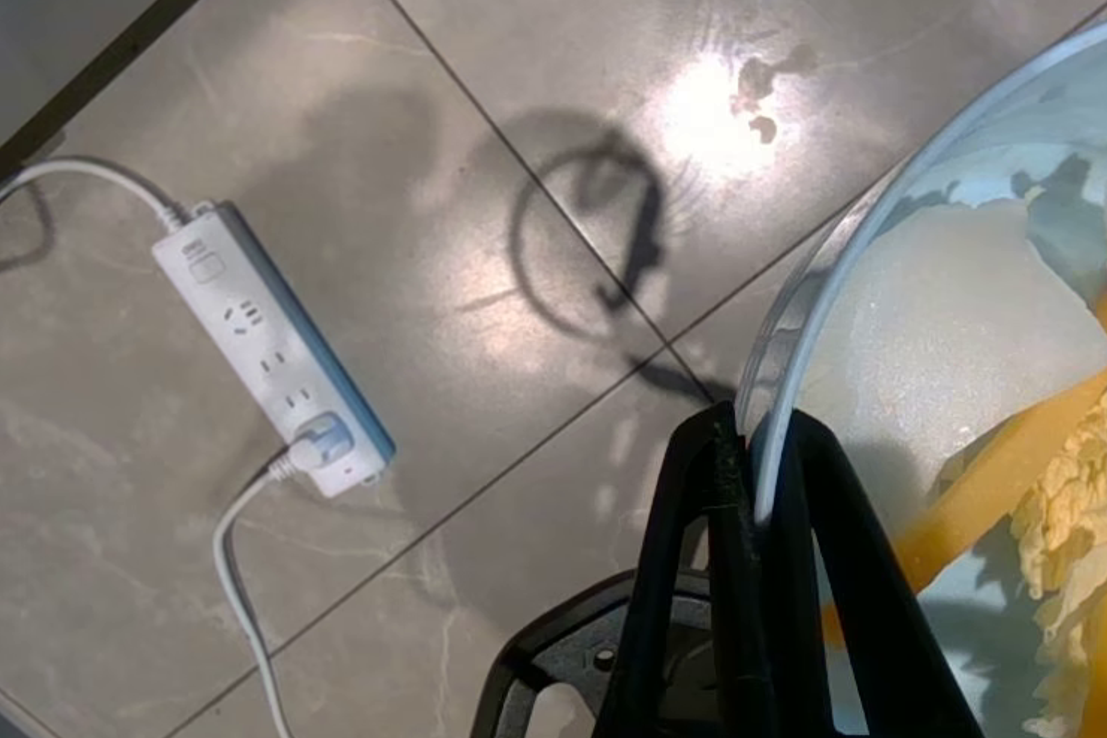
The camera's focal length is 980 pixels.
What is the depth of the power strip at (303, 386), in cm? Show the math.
Physical span ≈ 21.6 cm
Edge pixels: (186, 222), (369, 479)
Span in the image = √((369 − 186)² + (479 − 222)²) = 315 px
Distance = focal length × physical span / span in the image = 980 × 21.6 / 315 = 67.2 cm
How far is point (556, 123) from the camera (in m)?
0.69
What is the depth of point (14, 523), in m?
0.76
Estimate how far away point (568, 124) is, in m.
0.69
